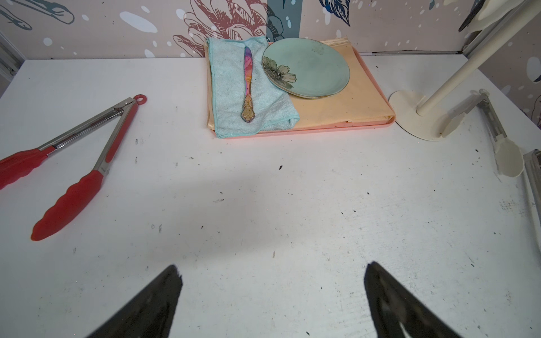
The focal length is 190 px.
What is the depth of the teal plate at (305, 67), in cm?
42.1
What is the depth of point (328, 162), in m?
0.339
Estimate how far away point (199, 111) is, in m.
0.366
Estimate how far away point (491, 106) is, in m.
0.436
